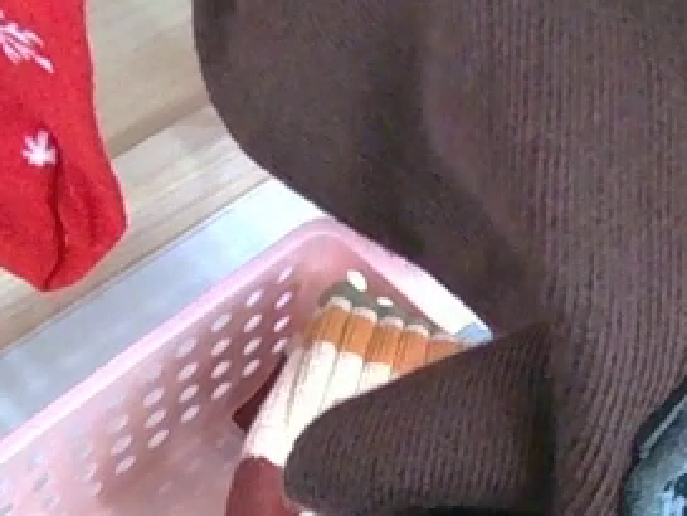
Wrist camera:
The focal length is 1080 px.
Operator: Is it the case that point x=685, y=487 lies farther from the camera than point x=255, y=298?
Robot: nope
Operator: Which of the two, point x=529, y=504 or point x=300, y=152, is further from the camera? Tell me briefly.
Robot: For point x=529, y=504 versus point x=300, y=152, the deeper object is point x=300, y=152.
Operator: Give me the depth of point x=675, y=366. Tell me briefly.
Robot: Looking through the camera, point x=675, y=366 is about 0.106 m away.
Operator: Compute the norm of the vector from point x=685, y=487 to point x=675, y=366. Tell me briefly.
Robot: Taking depth into account, point x=685, y=487 and point x=675, y=366 are 0.012 m apart.
